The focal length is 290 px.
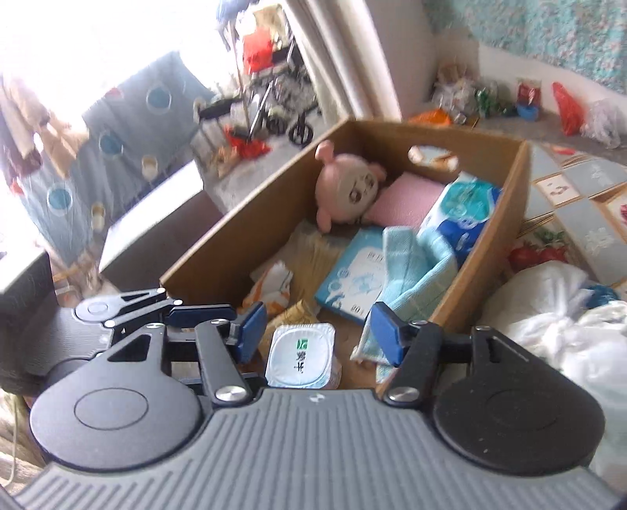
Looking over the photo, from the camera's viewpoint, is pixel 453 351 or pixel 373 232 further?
pixel 373 232

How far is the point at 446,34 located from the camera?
1.426 metres

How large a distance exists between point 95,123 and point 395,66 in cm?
215.9

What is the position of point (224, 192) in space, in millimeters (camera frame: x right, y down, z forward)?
(-630, -342, 1880)

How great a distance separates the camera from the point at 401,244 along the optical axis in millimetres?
303

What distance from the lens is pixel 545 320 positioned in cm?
16.1

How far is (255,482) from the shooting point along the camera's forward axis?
0.034 m

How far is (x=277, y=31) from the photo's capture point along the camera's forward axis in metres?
2.031

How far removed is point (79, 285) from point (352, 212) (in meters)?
2.618

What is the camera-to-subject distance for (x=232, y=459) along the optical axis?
0.128ft

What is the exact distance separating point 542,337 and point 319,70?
6.013 ft

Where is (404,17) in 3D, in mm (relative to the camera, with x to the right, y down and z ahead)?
(513, -1347, 1300)

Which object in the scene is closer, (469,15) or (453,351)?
(453,351)

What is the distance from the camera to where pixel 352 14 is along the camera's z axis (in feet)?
3.972

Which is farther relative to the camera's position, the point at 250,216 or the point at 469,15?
the point at 469,15

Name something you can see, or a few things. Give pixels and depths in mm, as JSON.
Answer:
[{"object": "grey box", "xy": [156, 232], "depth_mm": 1071}]

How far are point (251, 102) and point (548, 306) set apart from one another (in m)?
2.220

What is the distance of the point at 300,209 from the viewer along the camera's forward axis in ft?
1.551
